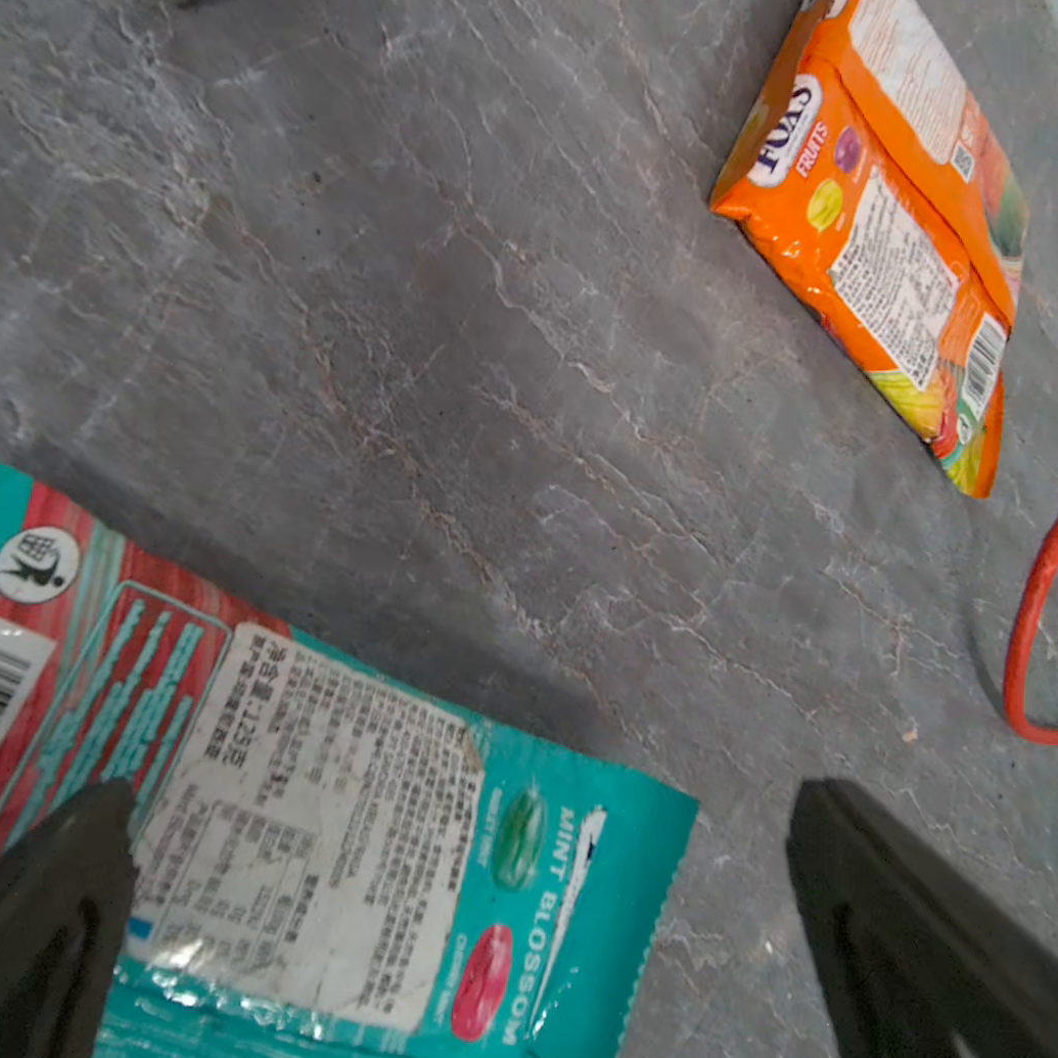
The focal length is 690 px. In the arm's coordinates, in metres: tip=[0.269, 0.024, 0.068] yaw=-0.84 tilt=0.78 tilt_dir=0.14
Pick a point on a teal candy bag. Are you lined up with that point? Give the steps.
Teal candy bag: at (407, 876)
Spot straight below the gripper: (360, 757)
Offset right in the image ≈ 0.010 m
Offset up in the image ≈ -0.021 m
Image right, in the arm's axes = (cos(yaw), sin(yaw)) = (cos(-0.84), sin(-0.84)) = (0.667, -0.745)
Image up, in the arm's axes = (-sin(yaw), cos(yaw)) = (0.745, 0.667)
Move = offset right × image right + offset up × image up = 0.010 × (0.667, -0.745) + (-0.021) × (0.745, 0.667) = (-0.009, -0.021) m
New position = tip + move = (0.269, 0.024) + (-0.009, -0.021) = (0.260, 0.003) m
Length of the move = √((-0.009)² + (-0.021)²) = 0.023 m
Lined up (within 0.02 m)? 0.023 ≥ 0.02, so no
